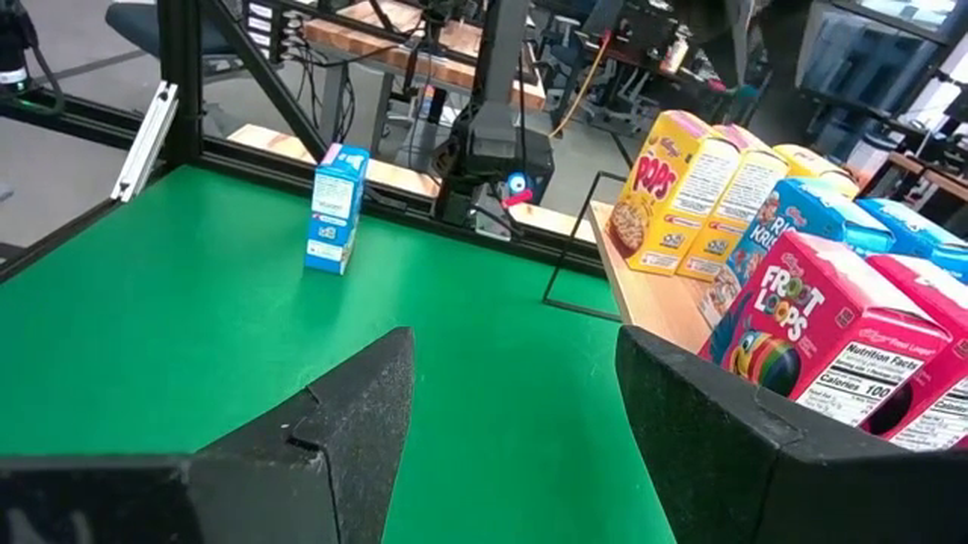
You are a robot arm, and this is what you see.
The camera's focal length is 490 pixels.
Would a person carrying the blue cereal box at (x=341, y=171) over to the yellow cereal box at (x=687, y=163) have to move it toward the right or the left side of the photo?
right
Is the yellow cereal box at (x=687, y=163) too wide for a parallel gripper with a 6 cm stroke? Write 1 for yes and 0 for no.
1
